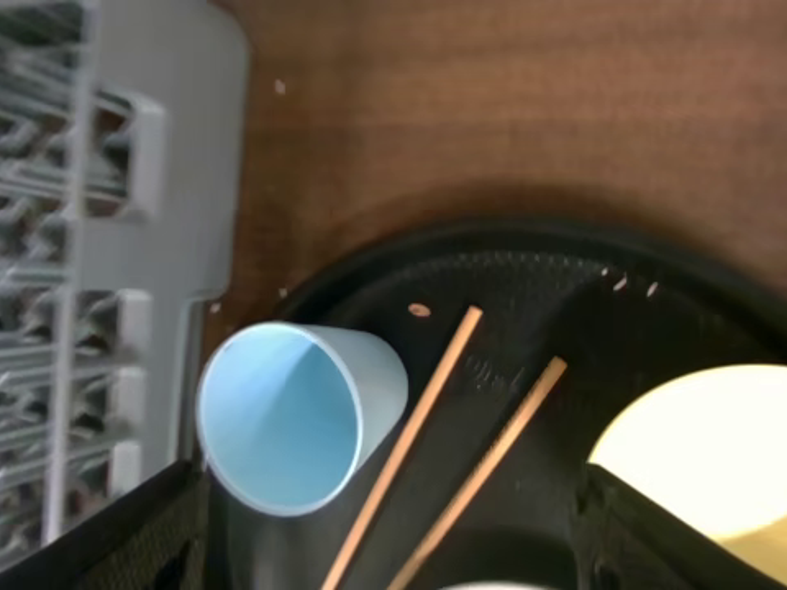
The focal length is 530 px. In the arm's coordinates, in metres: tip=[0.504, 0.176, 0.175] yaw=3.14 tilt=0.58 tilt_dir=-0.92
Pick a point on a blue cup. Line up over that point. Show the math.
Blue cup: pixel (304, 384)
Where the gripper would land: (522, 372)
Offset right in the image ≈ -0.109 m
Offset up in the image ≈ -0.009 m
Image right, in the arm's axes = (cos(yaw), sin(yaw)) = (cos(3.14), sin(3.14)) = (-1.000, 0.002)
Image up, in the arm's axes = (-sin(yaw), cos(yaw)) = (-0.002, -1.000)
Move = offset right × image right + offset up × image up = -0.109 × (-1.000, 0.002) + (-0.009) × (-0.002, -1.000) = (0.109, 0.009) m
Target = tip + move = (0.504, 0.176) + (0.109, 0.009) = (0.613, 0.185) m
Distance to move = √(0.109² + 0.009²) = 0.109 m
Lined up before moving (within 0.02 m)? 0.109 ≥ 0.02, so no
